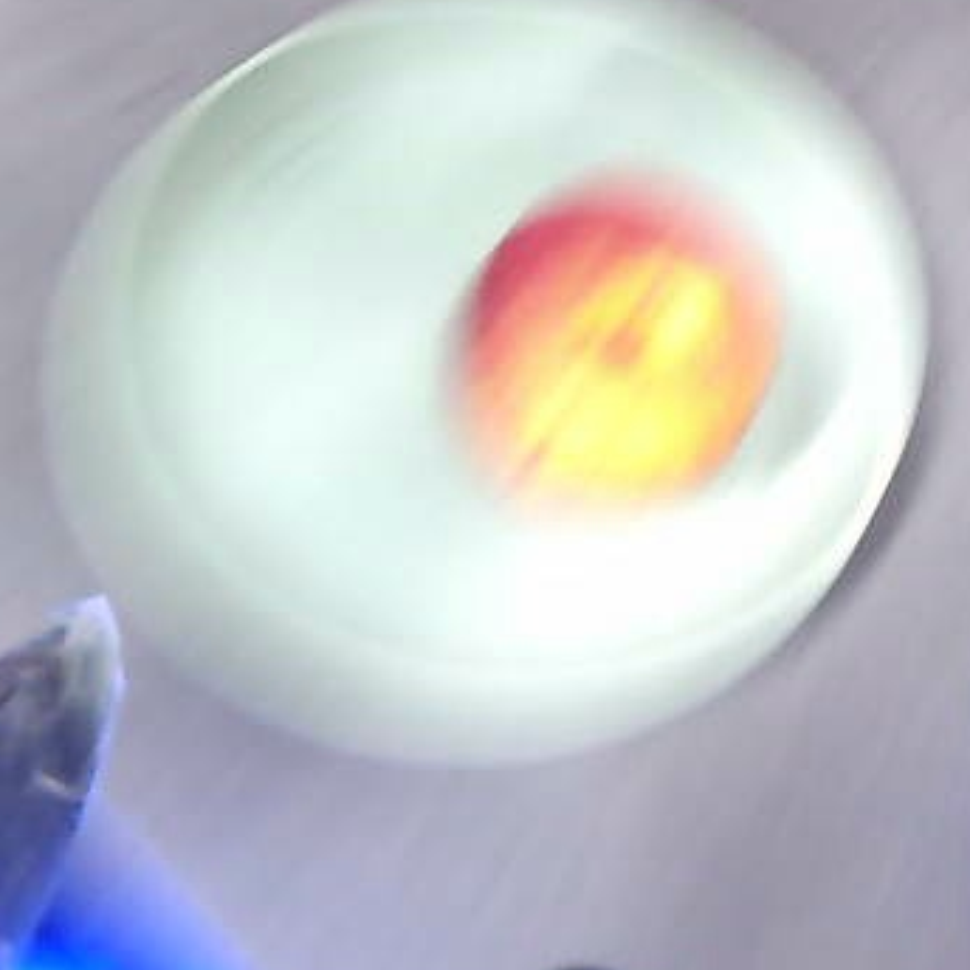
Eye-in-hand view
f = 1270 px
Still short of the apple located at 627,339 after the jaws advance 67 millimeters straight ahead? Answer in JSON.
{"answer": true}

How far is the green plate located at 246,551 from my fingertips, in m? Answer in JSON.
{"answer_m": 0.197}

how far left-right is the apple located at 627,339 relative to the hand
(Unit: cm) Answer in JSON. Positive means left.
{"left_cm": -1.4}

